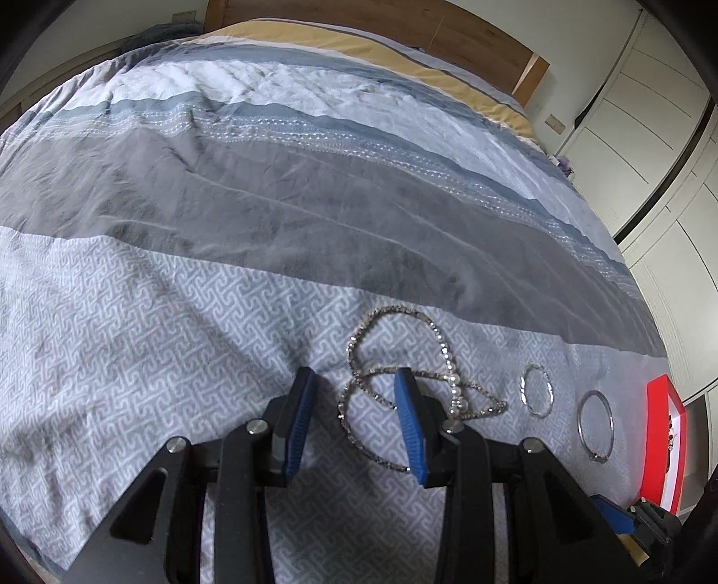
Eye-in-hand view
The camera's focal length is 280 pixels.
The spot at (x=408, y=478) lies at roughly 3.9 in from the camera.
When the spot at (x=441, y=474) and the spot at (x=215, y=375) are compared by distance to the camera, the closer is the spot at (x=441, y=474).
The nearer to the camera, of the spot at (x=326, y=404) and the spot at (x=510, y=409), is the spot at (x=326, y=404).
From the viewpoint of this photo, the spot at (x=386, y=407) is 4.4 in away.
